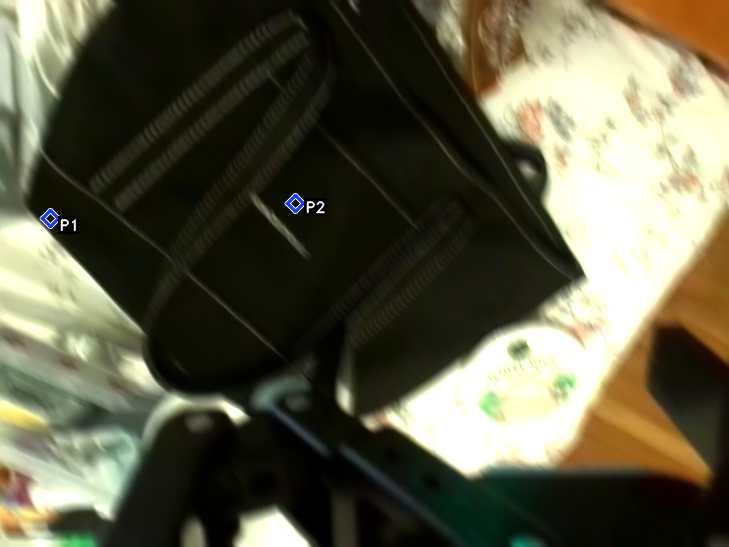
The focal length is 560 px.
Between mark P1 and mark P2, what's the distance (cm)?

Approx. 21.7 cm

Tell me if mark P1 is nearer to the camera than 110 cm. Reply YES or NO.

YES

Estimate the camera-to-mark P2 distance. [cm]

Approx. 50.8 cm

